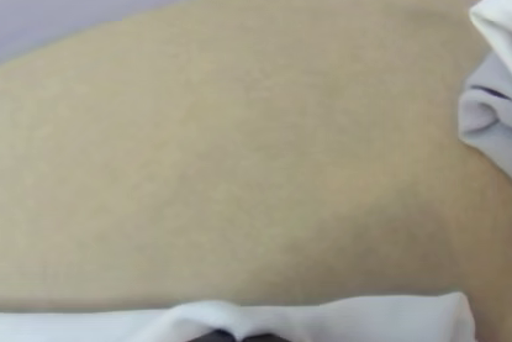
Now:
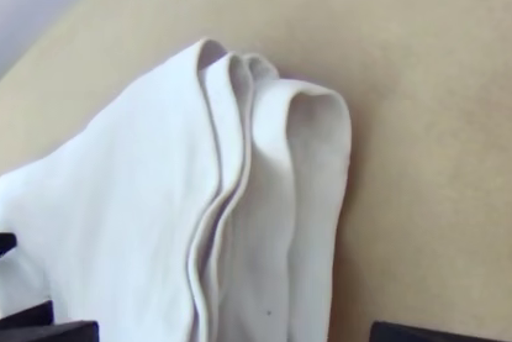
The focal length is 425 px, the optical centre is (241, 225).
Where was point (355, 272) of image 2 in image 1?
out of view
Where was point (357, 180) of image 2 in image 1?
out of view
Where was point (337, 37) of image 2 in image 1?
[77, 304]
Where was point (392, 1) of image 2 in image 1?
[137, 283]
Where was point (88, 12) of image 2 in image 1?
out of view
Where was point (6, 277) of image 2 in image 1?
out of view
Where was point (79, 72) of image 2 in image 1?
out of view
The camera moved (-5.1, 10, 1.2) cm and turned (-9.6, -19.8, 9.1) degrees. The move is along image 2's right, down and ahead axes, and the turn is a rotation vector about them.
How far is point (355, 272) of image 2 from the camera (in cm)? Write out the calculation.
Same point in image 1: out of view, so can't triangulate
Depth ≈ 17.5 cm
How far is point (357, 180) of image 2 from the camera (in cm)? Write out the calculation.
Same point in image 1: out of view, so can't triangulate
Depth ≈ 17.8 cm
